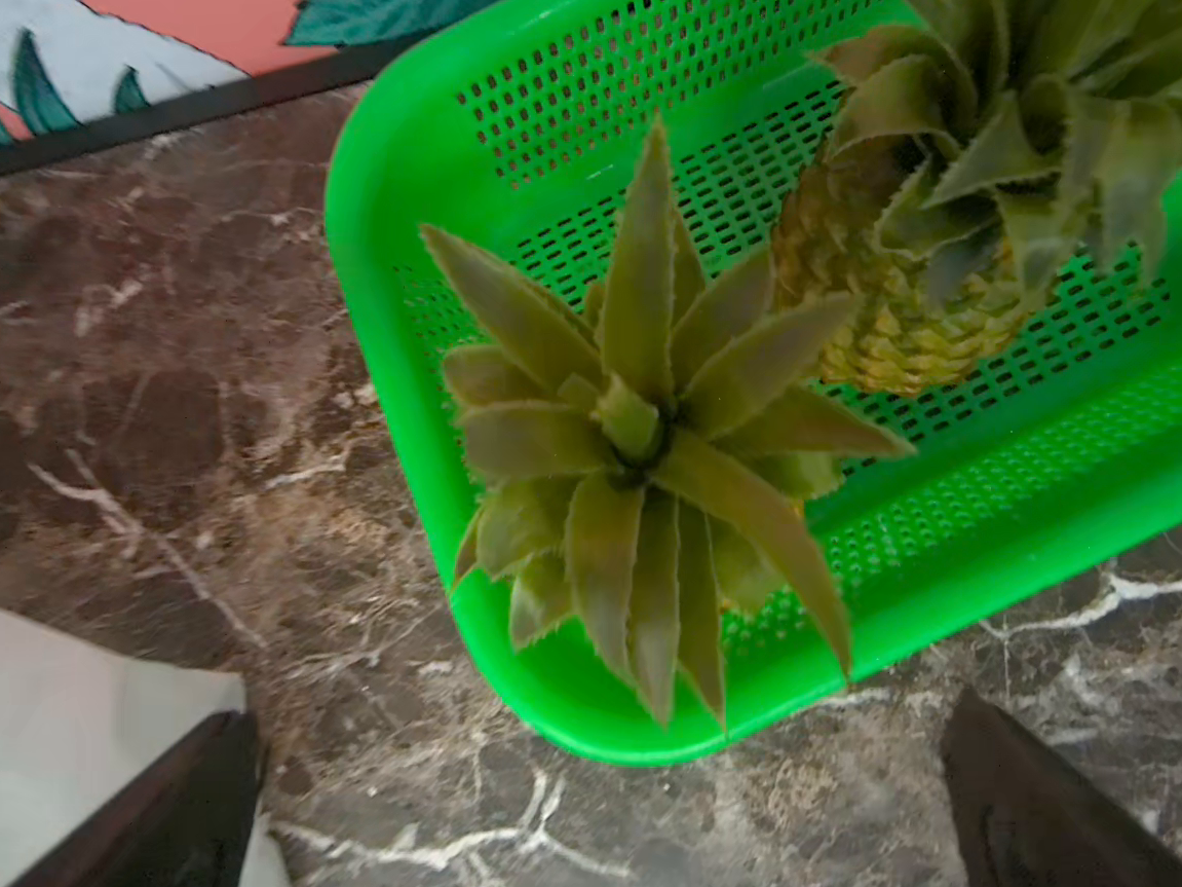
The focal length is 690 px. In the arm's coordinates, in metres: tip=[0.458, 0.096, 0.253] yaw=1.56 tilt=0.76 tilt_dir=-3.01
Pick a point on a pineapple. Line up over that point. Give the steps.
Pineapple: pixel (651, 444)
Spot straight below the gripper: (621, 698)
Gap right in the picture ≈ 0.007 m
Gap up in the picture ≈ 0.044 m
Picture right, in the arm's axes = (cos(yaw), sin(yaw)) = (cos(1.56), sin(1.56)) = (0.011, 1.000)
Picture up, in the arm's axes = (-sin(yaw), cos(yaw)) = (-1.000, 0.011)
Move = gap right · picture right + gap up · picture up = 0.007 · (0.011, 1.000) + 0.044 · (-1.000, 0.011) = (-0.044, 0.007) m
New position = tip + move = (0.458, 0.096) + (-0.044, 0.007) = (0.414, 0.103) m
Distance to move = √((-0.044)² + 0.007²) = 0.045 m
Lined up before moving (within 0.02 m)? 0.045 ≥ 0.02, so no
